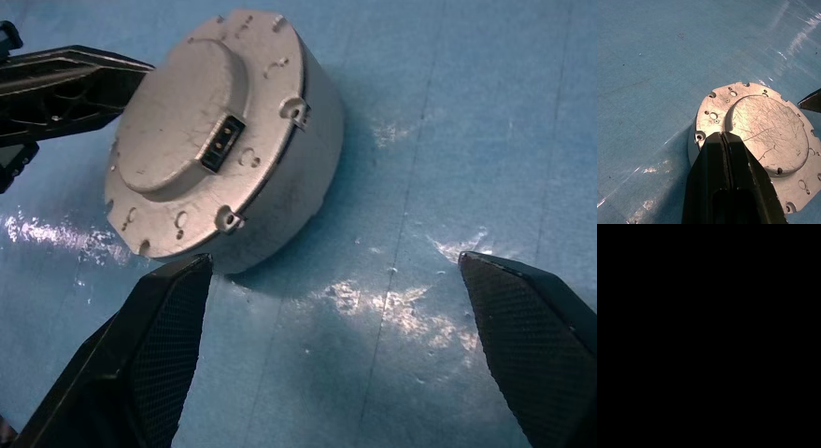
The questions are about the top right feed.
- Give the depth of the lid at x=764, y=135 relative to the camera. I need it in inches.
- 4.2 inches
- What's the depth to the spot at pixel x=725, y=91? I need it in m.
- 0.128 metres
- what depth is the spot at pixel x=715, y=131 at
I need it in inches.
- 4.3 inches
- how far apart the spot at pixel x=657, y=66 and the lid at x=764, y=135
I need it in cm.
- 12.4 centimetres
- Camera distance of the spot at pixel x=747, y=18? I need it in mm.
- 317 millimetres
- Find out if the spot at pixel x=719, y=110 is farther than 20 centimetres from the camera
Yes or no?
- no
